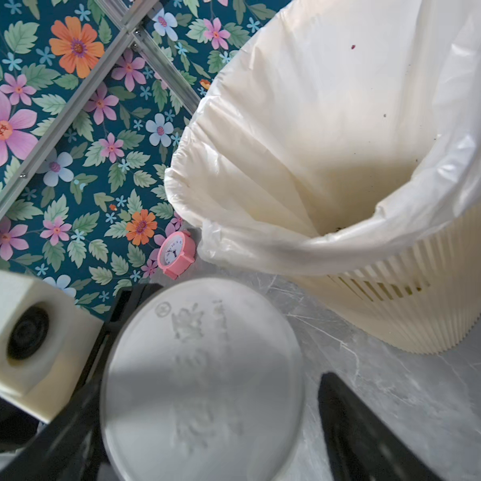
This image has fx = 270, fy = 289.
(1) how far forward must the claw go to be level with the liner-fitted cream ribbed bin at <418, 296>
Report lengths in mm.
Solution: 87
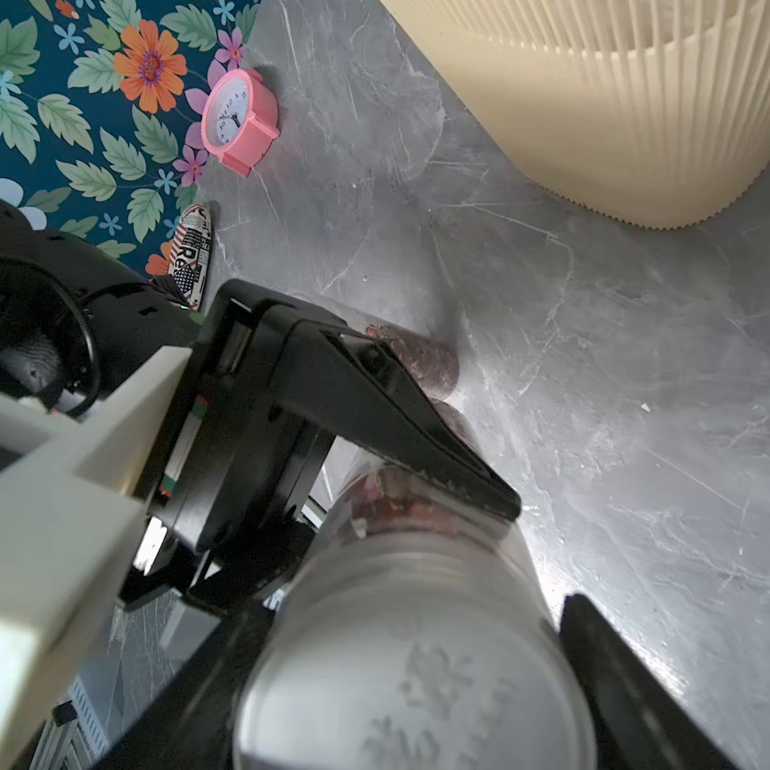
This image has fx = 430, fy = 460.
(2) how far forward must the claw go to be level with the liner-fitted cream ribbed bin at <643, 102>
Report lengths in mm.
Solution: 147
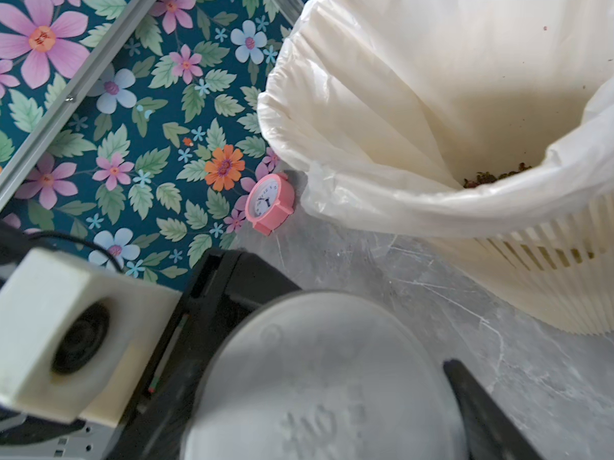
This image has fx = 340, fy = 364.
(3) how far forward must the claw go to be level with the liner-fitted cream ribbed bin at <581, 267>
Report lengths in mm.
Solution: 85
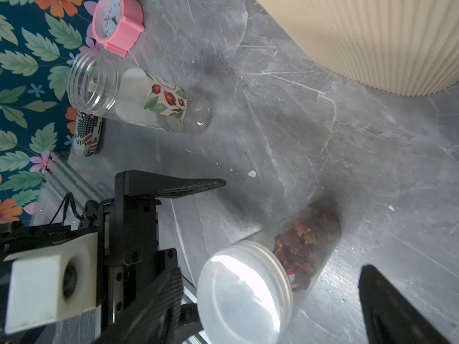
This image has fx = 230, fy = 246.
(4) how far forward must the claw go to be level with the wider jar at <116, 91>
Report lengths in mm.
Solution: 185
